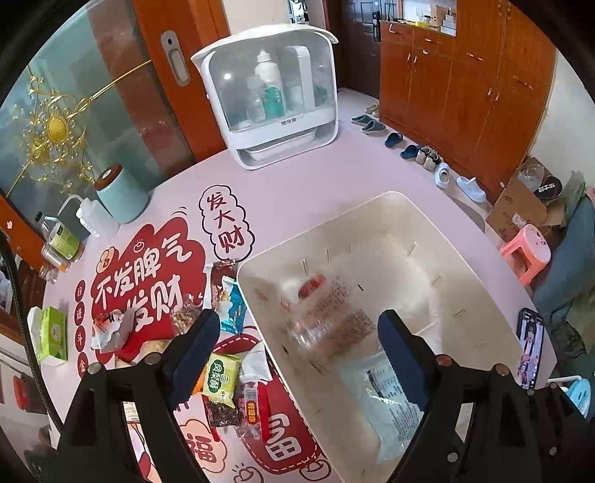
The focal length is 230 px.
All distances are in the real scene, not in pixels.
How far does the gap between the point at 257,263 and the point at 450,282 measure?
0.254 meters

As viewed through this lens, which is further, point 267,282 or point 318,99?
point 318,99

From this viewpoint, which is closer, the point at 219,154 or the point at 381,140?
the point at 219,154

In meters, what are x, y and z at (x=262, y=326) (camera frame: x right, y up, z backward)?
(-0.034, -0.078, -0.228)

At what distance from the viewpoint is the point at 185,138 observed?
51.6 centimetres

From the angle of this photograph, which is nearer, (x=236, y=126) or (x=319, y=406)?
(x=319, y=406)

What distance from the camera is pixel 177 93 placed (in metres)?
0.401

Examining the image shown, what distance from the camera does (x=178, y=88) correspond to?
393 millimetres

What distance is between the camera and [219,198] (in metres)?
0.457

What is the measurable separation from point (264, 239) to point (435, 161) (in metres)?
1.657

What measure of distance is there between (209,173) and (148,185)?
238 mm

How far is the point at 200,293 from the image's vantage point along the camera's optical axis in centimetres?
34.5

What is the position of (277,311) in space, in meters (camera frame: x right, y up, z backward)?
(-0.025, -0.080, -0.301)

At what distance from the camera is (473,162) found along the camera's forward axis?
121.2 centimetres

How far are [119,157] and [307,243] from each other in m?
0.583

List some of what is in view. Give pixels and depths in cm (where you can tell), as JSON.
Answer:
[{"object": "green-and-yellow packet", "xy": [222, 377], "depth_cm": 24.0}, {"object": "clear printed packet", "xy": [320, 316]}, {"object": "cream bin", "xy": [391, 208], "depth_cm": 30.6}, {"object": "pink table", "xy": [298, 178], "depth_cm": 45.5}, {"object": "phone", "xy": [530, 349]}, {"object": "tissue pack", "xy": [52, 334]}]

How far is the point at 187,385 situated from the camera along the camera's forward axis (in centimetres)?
7.0

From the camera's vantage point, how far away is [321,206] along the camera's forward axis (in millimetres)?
408
